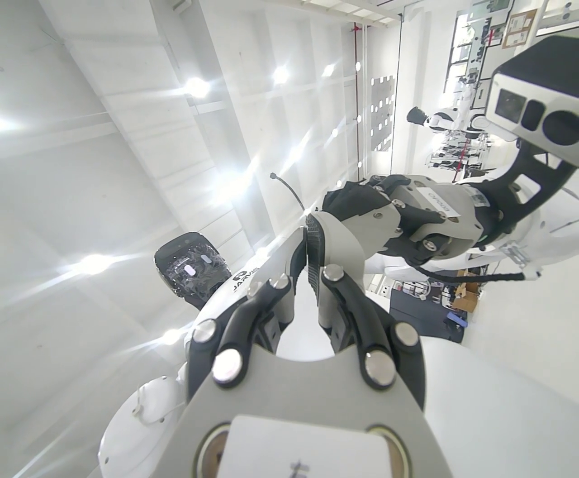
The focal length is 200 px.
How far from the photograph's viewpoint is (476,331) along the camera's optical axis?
3.343m

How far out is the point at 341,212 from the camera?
0.495ft

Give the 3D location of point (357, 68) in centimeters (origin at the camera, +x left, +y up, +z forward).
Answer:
(-158.8, 490.6, 636.3)

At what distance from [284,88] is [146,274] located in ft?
15.801

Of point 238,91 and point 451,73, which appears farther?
point 451,73

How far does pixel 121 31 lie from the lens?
2734 mm

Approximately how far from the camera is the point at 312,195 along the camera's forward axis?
628.9 cm

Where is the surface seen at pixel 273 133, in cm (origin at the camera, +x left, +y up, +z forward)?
(79.1, 216.2, 482.0)

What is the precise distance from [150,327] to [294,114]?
5.567 m

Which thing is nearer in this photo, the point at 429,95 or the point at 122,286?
the point at 122,286

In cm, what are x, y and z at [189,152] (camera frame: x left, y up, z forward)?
(216.1, 129.8, 369.3)

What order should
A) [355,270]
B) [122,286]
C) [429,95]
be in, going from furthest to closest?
[429,95], [122,286], [355,270]

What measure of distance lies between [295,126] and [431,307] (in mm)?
5380

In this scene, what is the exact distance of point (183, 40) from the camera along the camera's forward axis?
3.448m

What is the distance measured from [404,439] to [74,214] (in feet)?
14.440

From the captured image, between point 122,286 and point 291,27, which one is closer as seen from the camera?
point 122,286

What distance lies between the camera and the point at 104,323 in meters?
3.221

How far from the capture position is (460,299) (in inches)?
155.10

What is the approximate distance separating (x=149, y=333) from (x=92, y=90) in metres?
3.983

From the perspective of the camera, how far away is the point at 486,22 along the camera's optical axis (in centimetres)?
432.0

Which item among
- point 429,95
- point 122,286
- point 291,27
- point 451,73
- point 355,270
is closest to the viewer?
point 355,270

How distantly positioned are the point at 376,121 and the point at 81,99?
7116mm

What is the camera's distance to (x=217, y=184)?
13.726 feet
